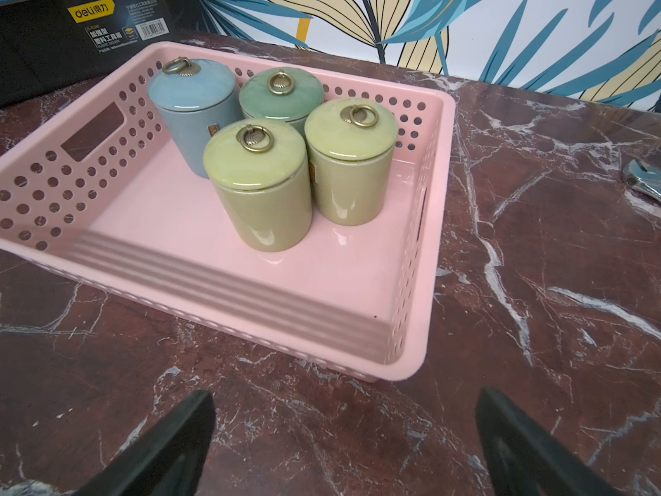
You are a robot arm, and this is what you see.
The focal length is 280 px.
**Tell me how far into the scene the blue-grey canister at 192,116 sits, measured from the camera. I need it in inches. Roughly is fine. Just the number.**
10

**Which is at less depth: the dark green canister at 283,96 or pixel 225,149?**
pixel 225,149

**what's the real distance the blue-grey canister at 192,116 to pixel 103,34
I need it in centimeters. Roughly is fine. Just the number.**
31

